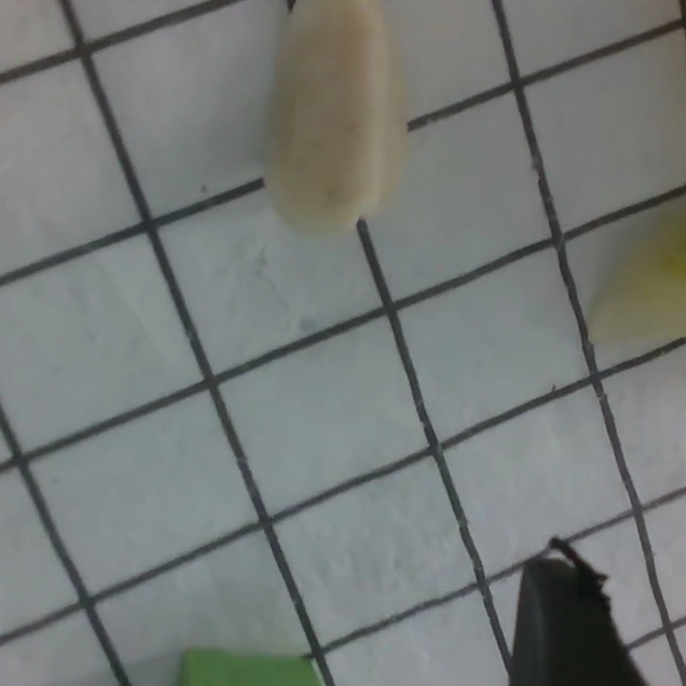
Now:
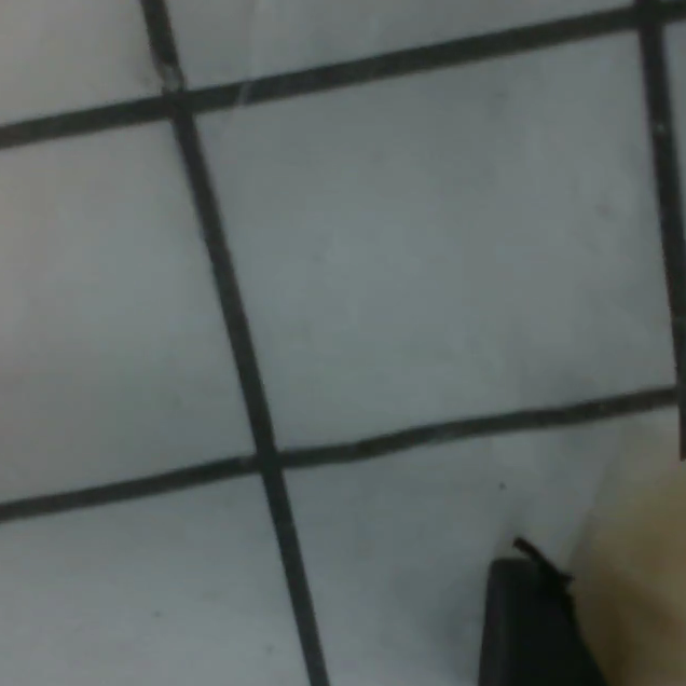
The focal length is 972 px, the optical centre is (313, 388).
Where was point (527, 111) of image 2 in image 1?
out of view
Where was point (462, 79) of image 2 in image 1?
out of view
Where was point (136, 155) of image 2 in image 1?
out of view
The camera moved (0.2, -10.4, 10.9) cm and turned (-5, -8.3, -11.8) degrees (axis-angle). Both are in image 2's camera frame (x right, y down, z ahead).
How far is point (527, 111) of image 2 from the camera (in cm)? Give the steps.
Match in image 1: out of view, so can't triangulate
Estimated depth ≈ 10.1 cm
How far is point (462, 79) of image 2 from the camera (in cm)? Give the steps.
Match in image 1: out of view, so can't triangulate
Estimated depth ≈ 10.0 cm
